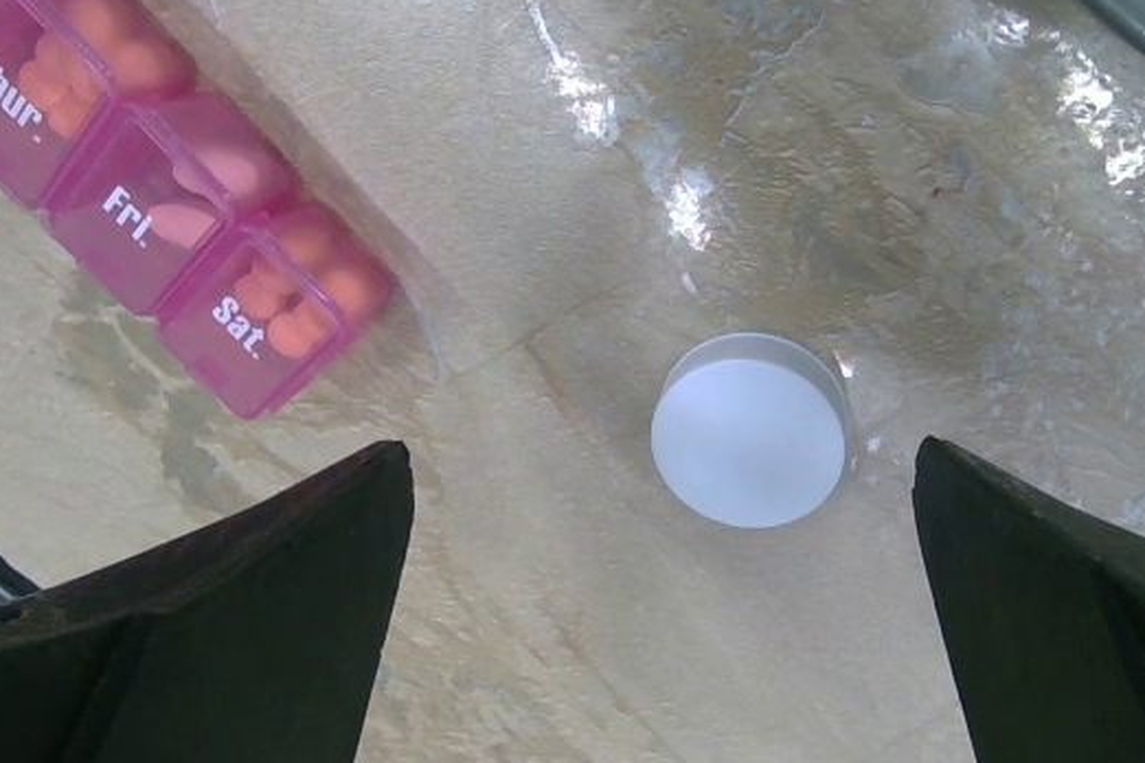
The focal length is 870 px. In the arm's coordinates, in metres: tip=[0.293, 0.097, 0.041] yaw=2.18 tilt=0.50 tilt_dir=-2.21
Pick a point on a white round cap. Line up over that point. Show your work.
White round cap: at (753, 428)
Where the gripper would land: (681, 403)
Gap right in the image ≈ 0.014 m
Gap up in the image ≈ -0.004 m
Image right, in the arm's axes = (cos(yaw), sin(yaw)) = (cos(2.18), sin(2.18)) = (-0.572, 0.820)
Image up, in the arm's axes = (-sin(yaw), cos(yaw)) = (-0.820, -0.572)
Move = gap right × image right + gap up × image up = 0.014 × (-0.572, 0.820) + (-0.004) × (-0.820, -0.572) = (-0.005, 0.014) m
New position = tip + move = (0.293, 0.097) + (-0.005, 0.014) = (0.288, 0.111) m
Distance to move = √((-0.005)² + 0.014²) = 0.015 m
Lined up before the move (within 0.02 m)? 0.015 < 0.02, so yes
